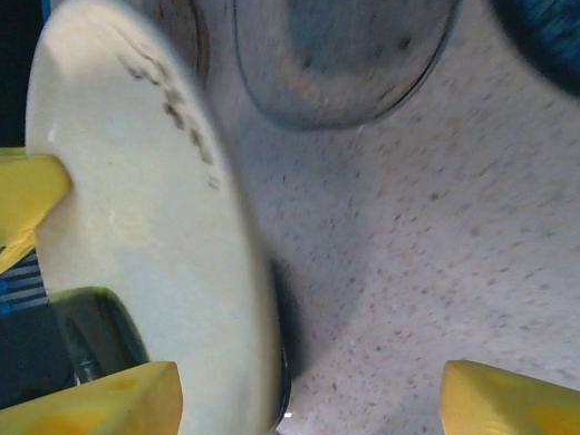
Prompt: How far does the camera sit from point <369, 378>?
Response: 24 centimeters.

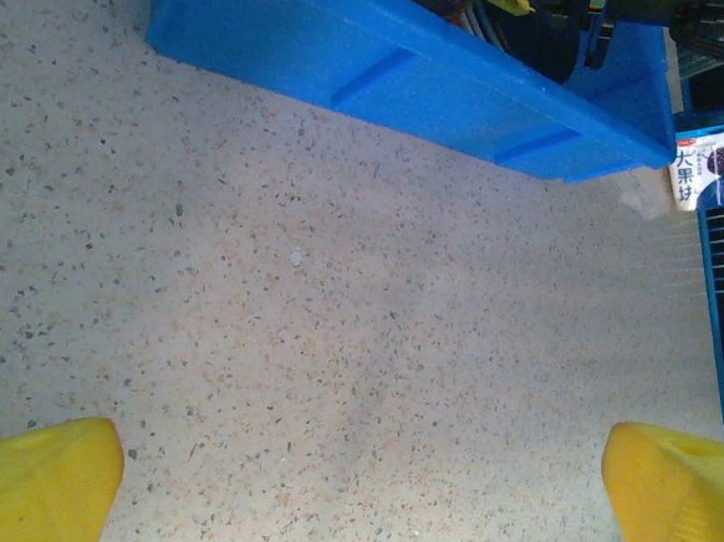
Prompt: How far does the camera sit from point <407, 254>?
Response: 31 centimeters.

